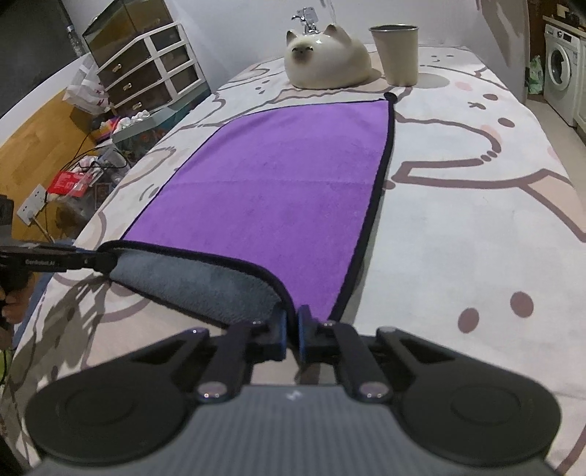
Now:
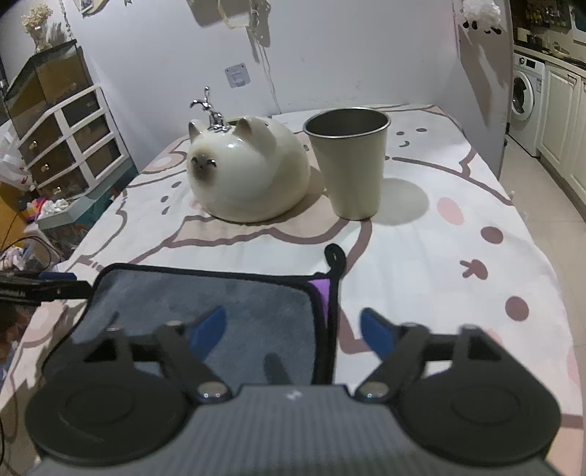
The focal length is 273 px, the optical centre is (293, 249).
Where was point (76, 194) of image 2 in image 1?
[158, 106]
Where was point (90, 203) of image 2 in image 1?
[172, 113]
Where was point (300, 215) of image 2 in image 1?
[366, 84]
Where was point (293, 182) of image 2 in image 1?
[362, 64]
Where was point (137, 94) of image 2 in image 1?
[217, 29]
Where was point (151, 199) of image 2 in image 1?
[245, 90]
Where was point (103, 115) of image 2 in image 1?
[183, 46]
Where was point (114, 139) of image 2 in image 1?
[192, 66]
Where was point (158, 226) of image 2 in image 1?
[257, 98]
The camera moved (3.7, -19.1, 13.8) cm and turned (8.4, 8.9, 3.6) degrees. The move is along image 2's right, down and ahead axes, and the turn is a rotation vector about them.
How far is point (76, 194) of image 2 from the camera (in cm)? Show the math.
In image 1: (158, 106)
Lens distortion: too large to triangulate
Depth ≈ 62.8 cm
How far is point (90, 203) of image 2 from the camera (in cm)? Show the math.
In image 1: (172, 113)
Lens distortion: too large to triangulate
Depth ≈ 64.0 cm
